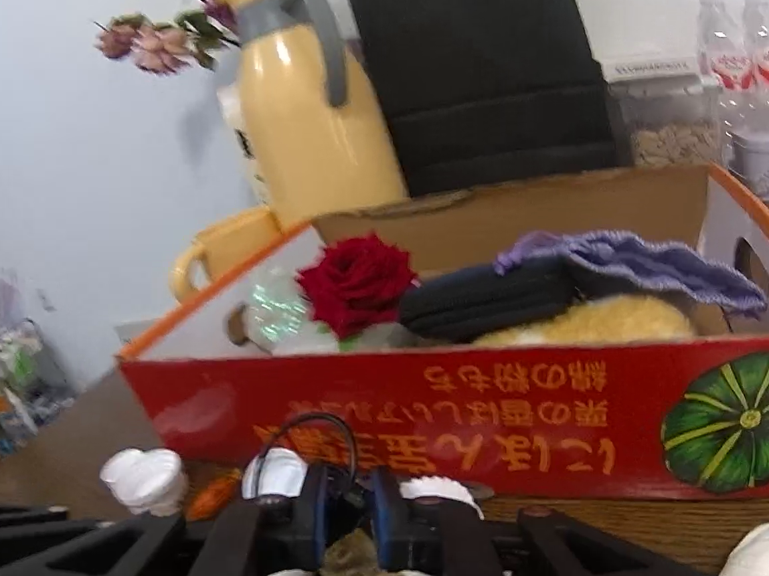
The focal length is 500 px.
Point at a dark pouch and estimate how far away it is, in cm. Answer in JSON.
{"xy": [469, 303], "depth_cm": 18.4}
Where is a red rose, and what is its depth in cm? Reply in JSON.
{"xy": [353, 288], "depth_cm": 23.1}
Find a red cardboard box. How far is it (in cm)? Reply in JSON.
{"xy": [733, 412], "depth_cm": 11.8}
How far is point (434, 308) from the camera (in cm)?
19.0
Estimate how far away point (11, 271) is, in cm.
147.5
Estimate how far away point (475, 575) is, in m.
0.067
